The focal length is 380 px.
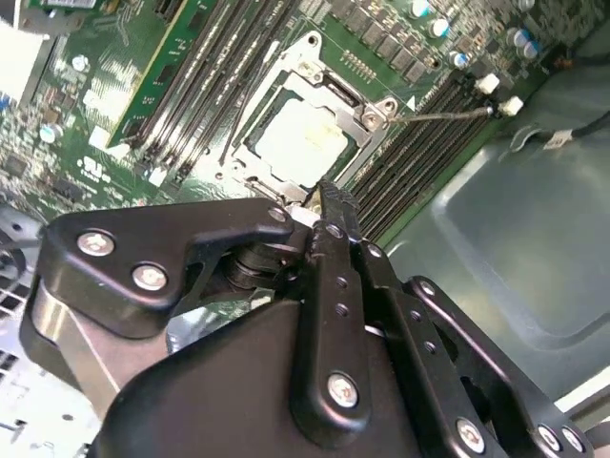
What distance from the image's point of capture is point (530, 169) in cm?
19.6

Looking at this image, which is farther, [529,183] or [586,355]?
[529,183]

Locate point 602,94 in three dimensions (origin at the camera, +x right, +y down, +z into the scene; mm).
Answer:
(142, -63, 177)

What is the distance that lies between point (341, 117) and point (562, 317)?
142mm

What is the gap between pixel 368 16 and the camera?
19.3 centimetres

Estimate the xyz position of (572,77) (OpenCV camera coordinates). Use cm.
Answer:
(14.3, -8.0, 19.9)

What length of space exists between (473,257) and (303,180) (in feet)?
0.341

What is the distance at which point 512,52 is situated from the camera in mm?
206

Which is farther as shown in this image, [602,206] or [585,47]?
[585,47]

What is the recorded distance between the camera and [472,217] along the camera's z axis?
8.39 inches

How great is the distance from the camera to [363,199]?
0.802 feet

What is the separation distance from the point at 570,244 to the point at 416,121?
0.106m

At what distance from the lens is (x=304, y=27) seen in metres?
0.197

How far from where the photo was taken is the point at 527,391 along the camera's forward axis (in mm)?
90

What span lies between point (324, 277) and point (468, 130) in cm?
17.7

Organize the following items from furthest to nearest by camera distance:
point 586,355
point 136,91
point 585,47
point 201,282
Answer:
point 585,47
point 136,91
point 586,355
point 201,282

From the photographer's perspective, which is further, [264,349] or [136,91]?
[136,91]

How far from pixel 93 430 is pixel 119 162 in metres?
0.160

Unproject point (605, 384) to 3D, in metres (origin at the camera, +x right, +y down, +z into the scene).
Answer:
(0.092, 0.048, 0.114)

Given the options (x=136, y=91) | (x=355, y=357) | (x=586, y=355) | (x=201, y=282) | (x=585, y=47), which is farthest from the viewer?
(x=585, y=47)

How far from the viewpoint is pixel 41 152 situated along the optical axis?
0.222m

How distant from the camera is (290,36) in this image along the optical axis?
0.198m

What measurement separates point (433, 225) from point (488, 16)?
11.8 cm
